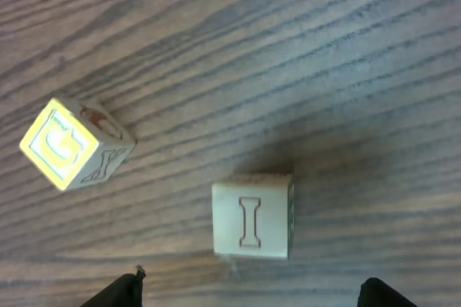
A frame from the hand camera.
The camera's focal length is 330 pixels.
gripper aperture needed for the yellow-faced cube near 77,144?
around 4.1 cm

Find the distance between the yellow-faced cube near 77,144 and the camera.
around 14.0 cm

